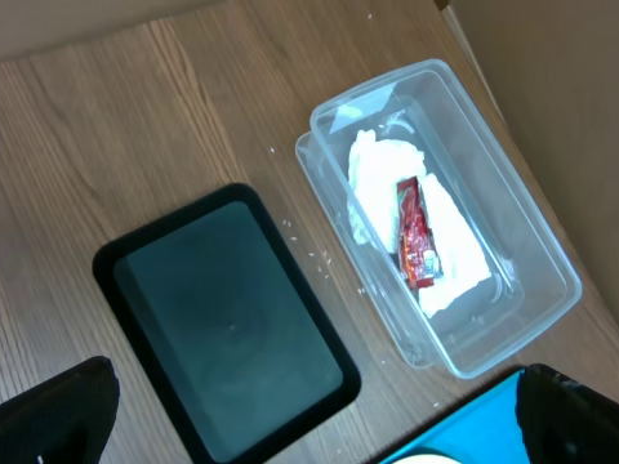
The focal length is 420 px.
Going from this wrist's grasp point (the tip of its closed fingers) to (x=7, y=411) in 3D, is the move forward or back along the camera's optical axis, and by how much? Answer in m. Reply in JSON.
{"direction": "back", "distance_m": 0.027}

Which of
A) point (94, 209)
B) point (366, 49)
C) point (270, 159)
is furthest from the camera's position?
point (366, 49)

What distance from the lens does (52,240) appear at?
17.86 inches

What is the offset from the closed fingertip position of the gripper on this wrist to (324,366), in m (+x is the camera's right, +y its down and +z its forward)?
(0.016, 0.120, 0.382)

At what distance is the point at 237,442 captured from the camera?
44.3 cm

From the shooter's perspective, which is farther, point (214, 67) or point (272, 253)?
point (214, 67)

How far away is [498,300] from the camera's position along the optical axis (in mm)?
534

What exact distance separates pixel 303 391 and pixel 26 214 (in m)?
0.357

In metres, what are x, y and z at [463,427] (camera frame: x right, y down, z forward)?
(0.185, 0.235, 0.495)

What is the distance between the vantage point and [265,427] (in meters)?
0.452

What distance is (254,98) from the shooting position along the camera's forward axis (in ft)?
1.751

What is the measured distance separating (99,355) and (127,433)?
0.277ft

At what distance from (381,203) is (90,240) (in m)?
0.331

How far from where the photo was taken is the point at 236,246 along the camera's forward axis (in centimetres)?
48.6

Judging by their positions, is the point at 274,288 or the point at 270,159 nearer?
the point at 274,288

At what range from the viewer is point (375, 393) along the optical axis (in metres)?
0.485

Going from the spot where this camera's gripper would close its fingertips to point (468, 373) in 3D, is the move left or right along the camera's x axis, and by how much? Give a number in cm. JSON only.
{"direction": "right", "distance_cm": 15.5}

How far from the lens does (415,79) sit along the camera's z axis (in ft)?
1.596

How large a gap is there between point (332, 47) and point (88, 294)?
0.434 m

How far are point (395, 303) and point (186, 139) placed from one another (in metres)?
0.317

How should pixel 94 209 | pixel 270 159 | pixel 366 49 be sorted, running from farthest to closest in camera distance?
pixel 366 49 → pixel 270 159 → pixel 94 209

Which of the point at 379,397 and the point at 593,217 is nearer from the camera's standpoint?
the point at 379,397

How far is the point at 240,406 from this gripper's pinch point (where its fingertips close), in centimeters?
39.6

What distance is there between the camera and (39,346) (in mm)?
430

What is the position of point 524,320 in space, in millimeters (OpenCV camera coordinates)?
(258, 106, 494)

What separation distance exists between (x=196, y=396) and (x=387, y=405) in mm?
216

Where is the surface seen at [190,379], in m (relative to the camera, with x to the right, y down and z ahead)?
(-0.127, 0.157, 0.448)
